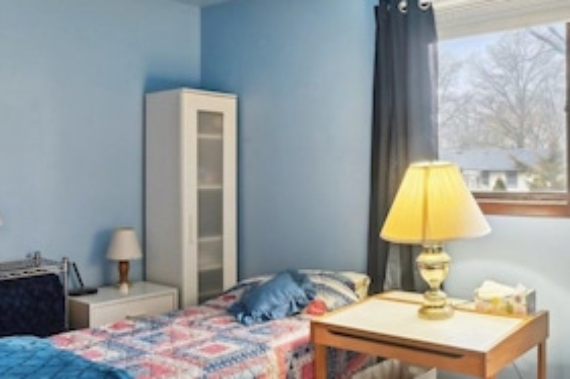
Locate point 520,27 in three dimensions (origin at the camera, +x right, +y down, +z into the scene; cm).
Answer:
(111, -77, 270)

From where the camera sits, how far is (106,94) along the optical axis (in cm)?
394

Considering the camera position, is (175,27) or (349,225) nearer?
(349,225)

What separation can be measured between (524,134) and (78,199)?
2.60 meters

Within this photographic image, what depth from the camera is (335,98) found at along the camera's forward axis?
355cm

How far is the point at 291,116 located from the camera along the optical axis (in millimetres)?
3806

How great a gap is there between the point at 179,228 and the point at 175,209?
116mm

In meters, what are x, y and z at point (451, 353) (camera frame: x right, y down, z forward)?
(0.61, 0.59, 2.15)

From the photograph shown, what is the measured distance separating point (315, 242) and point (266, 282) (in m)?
0.59

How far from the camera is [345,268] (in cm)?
354

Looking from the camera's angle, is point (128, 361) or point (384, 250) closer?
point (128, 361)

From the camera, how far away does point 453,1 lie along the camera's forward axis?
9.50ft

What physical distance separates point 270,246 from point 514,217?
1.68 meters

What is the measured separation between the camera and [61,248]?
12.4 ft

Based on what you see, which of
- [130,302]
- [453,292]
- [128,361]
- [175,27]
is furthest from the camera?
[175,27]

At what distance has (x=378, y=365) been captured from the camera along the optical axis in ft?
9.35

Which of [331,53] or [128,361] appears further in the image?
[331,53]

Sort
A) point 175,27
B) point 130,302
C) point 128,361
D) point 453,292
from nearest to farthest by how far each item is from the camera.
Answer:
point 128,361
point 453,292
point 130,302
point 175,27

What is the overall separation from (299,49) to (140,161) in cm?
127

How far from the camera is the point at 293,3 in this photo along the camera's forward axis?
376cm

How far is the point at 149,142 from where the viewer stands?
4.08 meters

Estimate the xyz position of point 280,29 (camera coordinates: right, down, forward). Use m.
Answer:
(-0.01, -1.01, 3.83)

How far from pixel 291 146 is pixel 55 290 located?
1507 millimetres
